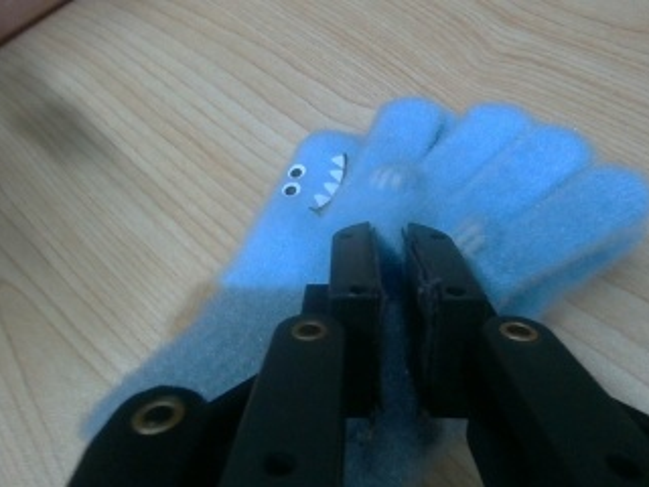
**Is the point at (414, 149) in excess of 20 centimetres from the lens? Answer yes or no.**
no

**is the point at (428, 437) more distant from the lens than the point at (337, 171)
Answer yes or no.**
no

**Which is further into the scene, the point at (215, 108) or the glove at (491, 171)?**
the point at (215, 108)

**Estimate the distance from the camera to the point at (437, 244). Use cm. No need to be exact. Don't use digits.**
nine centimetres

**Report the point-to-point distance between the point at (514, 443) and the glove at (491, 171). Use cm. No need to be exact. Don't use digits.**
six centimetres

